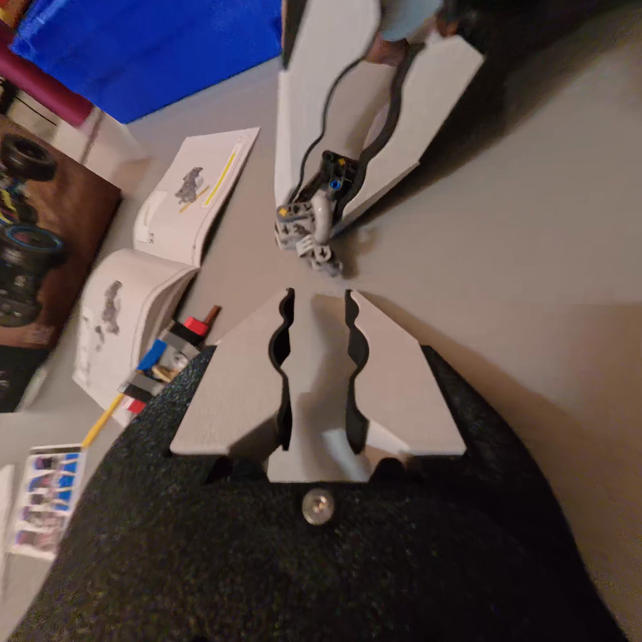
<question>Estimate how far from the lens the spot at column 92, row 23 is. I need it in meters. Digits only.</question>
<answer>0.243</answer>
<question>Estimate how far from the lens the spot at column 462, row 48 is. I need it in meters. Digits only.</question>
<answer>0.106</answer>
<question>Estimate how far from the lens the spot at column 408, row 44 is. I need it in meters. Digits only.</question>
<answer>0.144</answer>
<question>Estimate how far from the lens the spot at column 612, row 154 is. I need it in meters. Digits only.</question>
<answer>0.119</answer>
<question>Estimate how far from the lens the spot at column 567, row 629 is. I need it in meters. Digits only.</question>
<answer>0.038</answer>
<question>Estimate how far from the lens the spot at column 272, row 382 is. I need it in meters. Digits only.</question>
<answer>0.081</answer>
